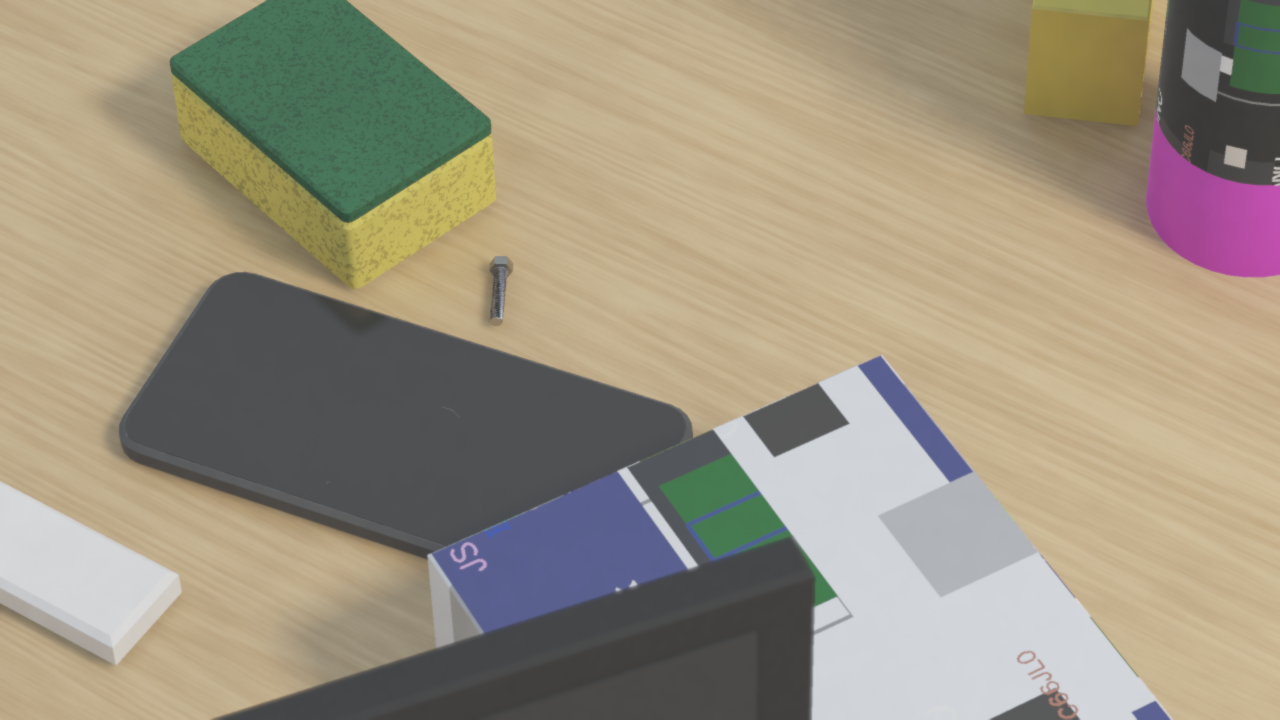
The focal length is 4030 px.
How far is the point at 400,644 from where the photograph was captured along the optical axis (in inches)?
44.02

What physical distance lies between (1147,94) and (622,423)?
0.213m

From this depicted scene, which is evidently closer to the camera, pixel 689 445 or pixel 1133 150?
pixel 689 445

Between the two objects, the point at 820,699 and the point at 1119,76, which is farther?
the point at 1119,76

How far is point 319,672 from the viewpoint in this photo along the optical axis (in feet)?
3.649

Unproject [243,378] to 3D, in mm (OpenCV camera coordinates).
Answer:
(-115, 5, 1172)

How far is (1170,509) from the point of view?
45.06 inches

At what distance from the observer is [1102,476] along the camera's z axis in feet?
3.782

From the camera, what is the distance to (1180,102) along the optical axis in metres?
1.166

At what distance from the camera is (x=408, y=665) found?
55.7 cm

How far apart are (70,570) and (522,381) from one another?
143 mm

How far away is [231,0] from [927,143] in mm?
229

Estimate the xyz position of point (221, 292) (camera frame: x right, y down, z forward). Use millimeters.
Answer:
(-124, -20, 1194)

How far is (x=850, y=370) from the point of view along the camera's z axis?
1.100 m

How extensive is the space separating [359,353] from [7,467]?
10.7 cm

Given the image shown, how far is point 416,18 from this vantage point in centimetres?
128.0

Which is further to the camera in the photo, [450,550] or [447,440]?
[447,440]

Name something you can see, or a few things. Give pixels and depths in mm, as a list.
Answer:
- bolt [499, 287]: 1198 mm
